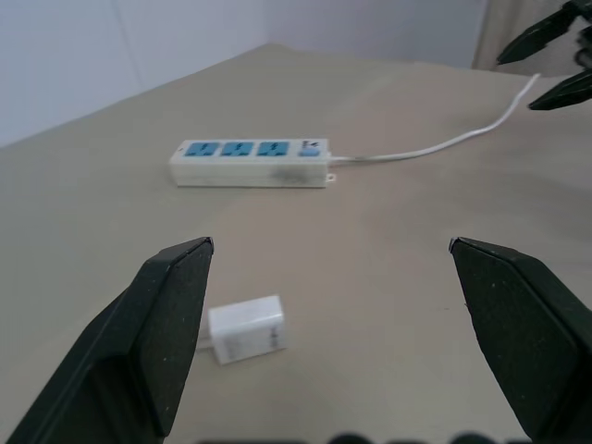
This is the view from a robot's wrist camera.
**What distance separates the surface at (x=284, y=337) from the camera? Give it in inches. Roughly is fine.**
9 in

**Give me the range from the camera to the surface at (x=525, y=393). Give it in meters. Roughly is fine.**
0.07 m

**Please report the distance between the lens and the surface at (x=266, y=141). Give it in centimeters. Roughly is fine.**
39 cm

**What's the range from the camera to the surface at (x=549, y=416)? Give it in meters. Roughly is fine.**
0.06 m

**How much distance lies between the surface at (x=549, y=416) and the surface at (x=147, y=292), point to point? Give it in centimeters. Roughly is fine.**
8 cm

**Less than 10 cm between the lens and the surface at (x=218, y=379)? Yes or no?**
no

